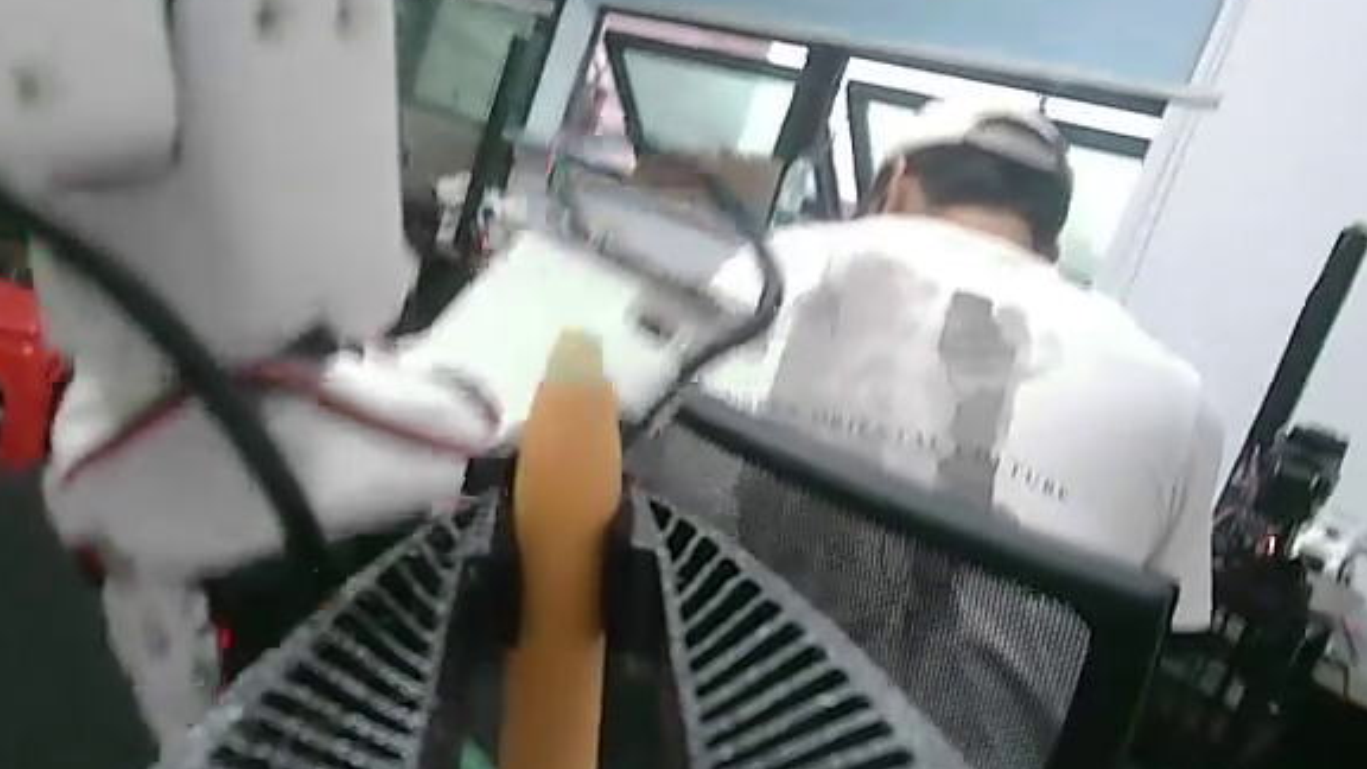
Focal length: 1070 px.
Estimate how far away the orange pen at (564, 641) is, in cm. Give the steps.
Real span: about 1.1 cm
Edge pixels: (516, 639), (607, 644)
Apparent span = sqrt((607 - 516)^2 + (644 - 639)^2) = 91 px
Depth = focal length * real span / apparent span = 1070 * 1.1 / 91 = 12.9 cm
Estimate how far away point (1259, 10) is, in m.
1.627
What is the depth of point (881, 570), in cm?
63.6
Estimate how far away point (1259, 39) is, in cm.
162.5
